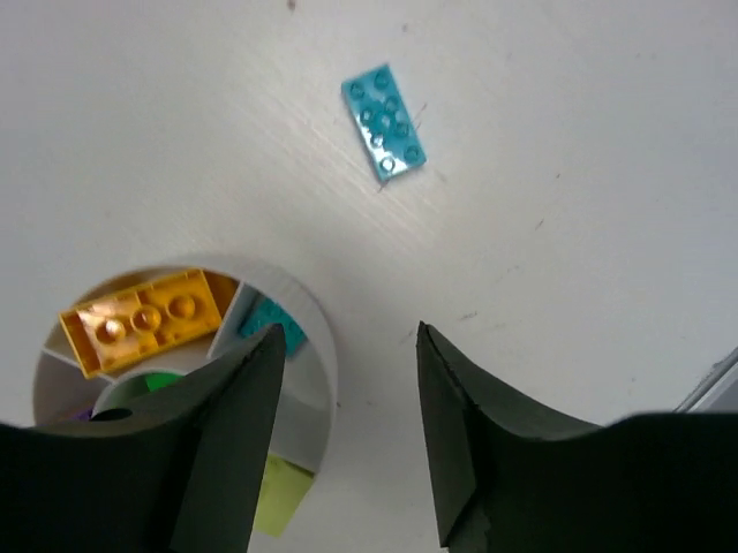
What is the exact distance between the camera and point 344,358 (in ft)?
1.042

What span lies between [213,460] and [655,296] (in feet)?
1.086

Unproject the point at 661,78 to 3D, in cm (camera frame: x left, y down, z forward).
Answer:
(-19.3, -13.5, 29.5)

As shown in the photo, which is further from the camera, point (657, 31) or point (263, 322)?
point (657, 31)

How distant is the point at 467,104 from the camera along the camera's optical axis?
29.5 cm

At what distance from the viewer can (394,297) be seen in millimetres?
312

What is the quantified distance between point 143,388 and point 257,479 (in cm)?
12.2

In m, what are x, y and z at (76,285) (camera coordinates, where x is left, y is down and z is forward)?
(0.200, 0.001, 0.305)

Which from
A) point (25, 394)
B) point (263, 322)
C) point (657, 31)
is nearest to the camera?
point (263, 322)

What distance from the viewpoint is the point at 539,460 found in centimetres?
4.5

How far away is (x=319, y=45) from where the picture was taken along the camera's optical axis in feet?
0.942

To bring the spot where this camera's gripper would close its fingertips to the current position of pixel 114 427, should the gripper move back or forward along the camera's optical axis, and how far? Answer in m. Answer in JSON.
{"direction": "back", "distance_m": 0.085}

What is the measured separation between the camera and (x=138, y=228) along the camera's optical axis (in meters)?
0.301

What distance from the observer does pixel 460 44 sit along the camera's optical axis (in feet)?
0.948

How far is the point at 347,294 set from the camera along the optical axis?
1.021ft

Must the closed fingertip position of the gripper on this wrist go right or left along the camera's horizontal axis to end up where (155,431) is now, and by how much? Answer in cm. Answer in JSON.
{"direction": "left", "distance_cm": 2.3}

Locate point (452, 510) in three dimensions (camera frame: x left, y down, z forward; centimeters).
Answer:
(-1.6, 4.4, 8.6)

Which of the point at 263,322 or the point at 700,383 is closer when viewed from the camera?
the point at 263,322

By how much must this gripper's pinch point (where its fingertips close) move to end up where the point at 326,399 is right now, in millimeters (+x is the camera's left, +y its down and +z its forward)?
(17, 47, 97)

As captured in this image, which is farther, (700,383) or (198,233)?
(700,383)

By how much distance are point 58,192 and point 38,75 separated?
2.91 inches

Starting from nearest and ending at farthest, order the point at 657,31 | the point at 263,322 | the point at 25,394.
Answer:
the point at 263,322, the point at 657,31, the point at 25,394

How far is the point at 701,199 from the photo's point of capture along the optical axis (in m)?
0.308

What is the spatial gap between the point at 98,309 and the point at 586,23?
33.1 cm

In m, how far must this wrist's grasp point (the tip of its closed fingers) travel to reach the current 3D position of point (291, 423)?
0.113

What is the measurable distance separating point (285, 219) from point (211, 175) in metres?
0.056

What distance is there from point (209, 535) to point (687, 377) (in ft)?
1.182
